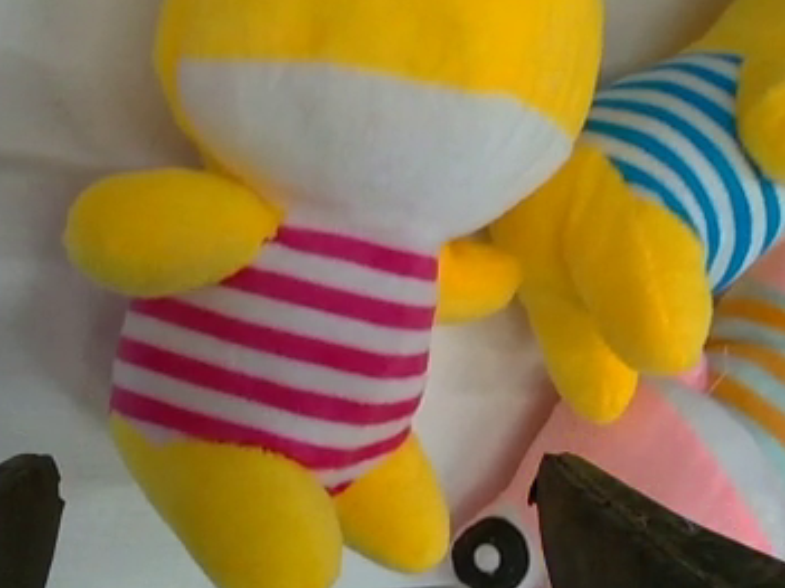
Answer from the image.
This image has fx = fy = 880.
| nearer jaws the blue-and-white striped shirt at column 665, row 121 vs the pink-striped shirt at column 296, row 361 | The pink-striped shirt |
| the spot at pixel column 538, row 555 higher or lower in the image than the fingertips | Lower |
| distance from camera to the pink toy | 30 centimeters |
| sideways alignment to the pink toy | 15 centimeters right |
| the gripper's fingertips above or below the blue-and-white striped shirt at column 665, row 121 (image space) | Below |
